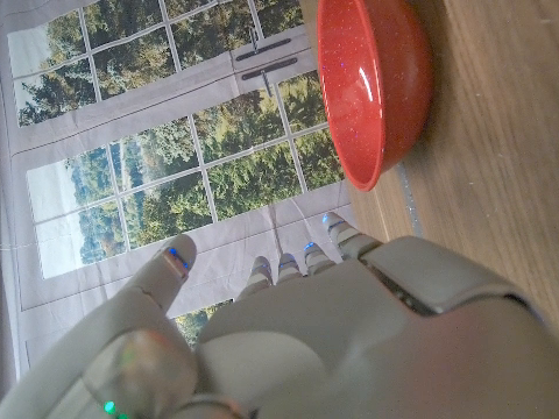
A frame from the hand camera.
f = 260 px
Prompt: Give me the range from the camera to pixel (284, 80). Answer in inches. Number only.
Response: 22.2

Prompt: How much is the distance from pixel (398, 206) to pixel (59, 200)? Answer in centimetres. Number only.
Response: 67.6

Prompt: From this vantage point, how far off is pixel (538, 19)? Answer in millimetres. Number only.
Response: 114

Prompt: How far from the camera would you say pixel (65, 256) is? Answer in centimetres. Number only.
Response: 55.2

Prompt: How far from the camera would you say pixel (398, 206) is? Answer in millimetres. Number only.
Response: 297

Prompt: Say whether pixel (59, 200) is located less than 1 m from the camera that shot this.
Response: yes

